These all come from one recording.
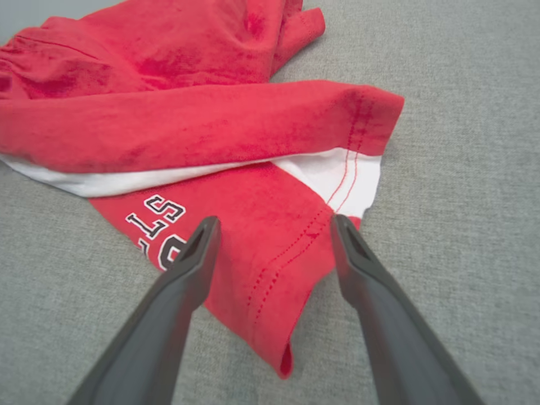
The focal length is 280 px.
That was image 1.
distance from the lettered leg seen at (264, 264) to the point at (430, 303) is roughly 6.8 centimeters
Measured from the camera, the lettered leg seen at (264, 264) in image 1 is 10.6 centimeters away.
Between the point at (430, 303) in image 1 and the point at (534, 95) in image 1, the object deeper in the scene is the point at (534, 95) in image 1.
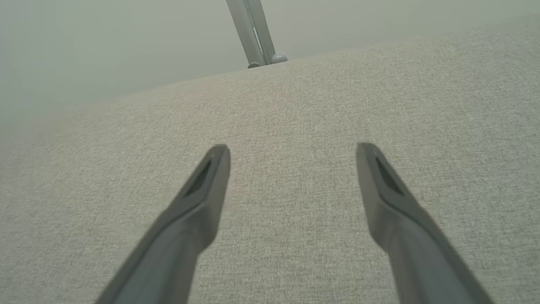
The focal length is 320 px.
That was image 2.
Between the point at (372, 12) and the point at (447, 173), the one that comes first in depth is the point at (447, 173).
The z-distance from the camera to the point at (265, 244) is 21.7 centimeters.
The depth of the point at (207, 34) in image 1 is 17.7 centimeters.
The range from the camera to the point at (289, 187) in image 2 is 24.5 centimeters.
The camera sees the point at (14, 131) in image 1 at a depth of 16.3 centimeters.
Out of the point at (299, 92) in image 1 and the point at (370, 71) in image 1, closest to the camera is the point at (299, 92) in image 1.
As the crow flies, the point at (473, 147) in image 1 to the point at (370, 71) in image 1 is 8.2 centimeters.
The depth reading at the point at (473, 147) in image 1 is 14.2 centimeters.
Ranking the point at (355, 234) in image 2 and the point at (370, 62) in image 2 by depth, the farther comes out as the point at (370, 62) in image 2.
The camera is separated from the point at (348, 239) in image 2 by 20.3 centimeters.
